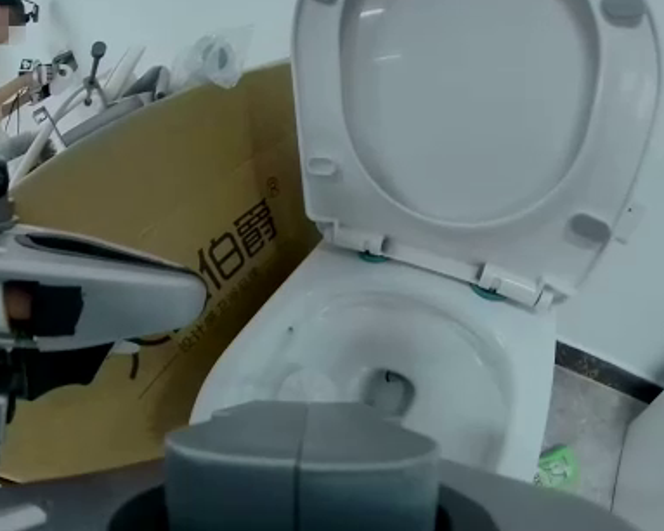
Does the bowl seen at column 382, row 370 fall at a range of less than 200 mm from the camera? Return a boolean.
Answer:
false
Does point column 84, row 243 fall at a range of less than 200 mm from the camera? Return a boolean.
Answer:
true
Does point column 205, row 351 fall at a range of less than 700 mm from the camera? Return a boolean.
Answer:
true
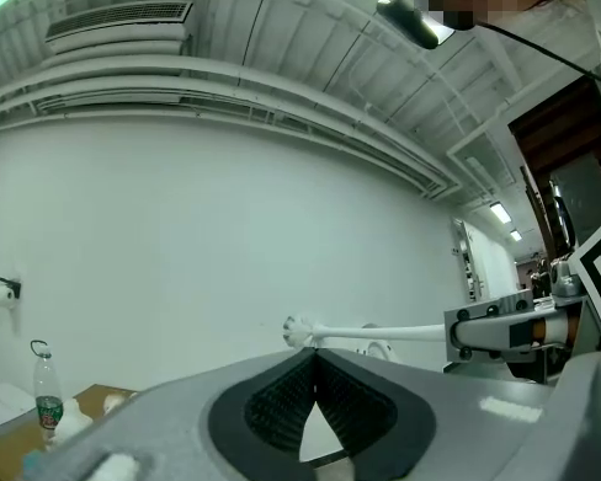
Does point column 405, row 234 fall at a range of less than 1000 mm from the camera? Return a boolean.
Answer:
false
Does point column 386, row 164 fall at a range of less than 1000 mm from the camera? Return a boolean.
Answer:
false
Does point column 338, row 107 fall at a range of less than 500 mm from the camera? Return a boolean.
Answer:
false
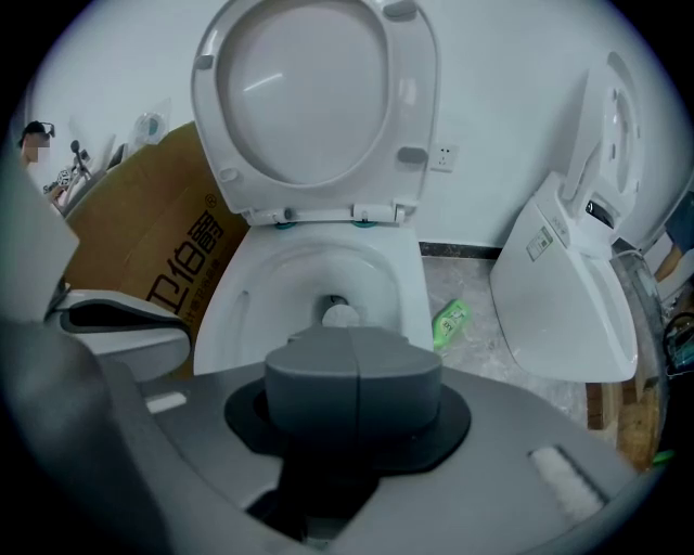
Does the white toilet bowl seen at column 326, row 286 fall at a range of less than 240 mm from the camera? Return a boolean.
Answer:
false
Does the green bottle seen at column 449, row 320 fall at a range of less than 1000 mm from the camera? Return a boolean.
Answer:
true
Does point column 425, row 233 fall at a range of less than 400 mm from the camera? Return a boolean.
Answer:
false
